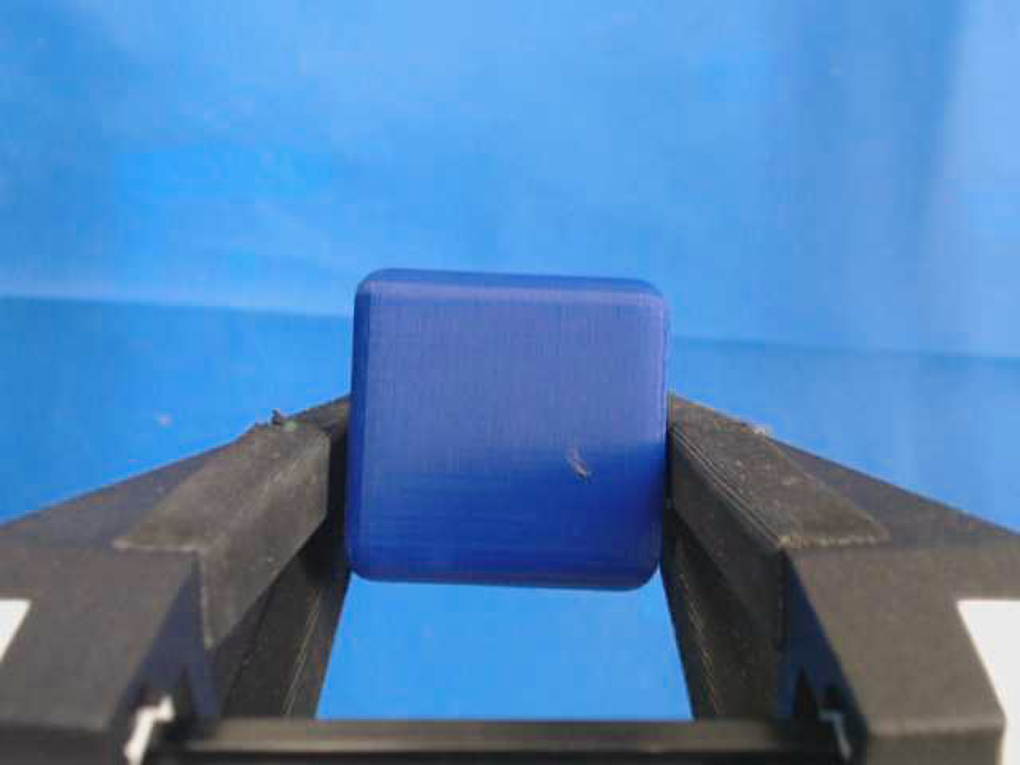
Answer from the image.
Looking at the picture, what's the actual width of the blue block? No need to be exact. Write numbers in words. forty-two millimetres
